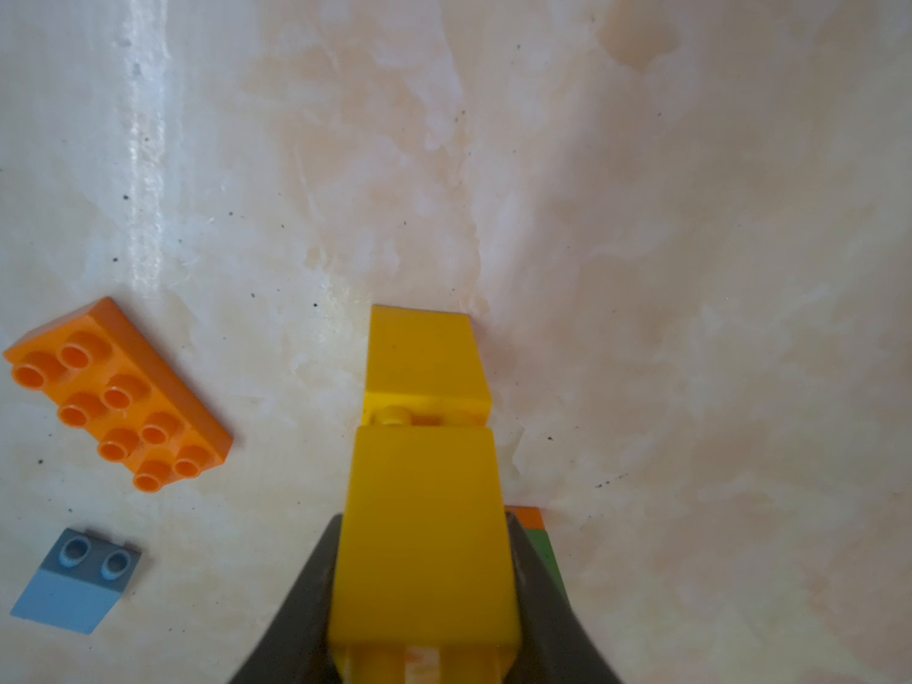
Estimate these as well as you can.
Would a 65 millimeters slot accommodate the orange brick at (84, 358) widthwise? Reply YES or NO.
YES

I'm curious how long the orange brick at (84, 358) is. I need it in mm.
61

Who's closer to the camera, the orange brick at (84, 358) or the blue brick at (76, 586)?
orange brick

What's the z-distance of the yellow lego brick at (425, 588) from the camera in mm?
65

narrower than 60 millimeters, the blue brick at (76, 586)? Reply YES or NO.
YES

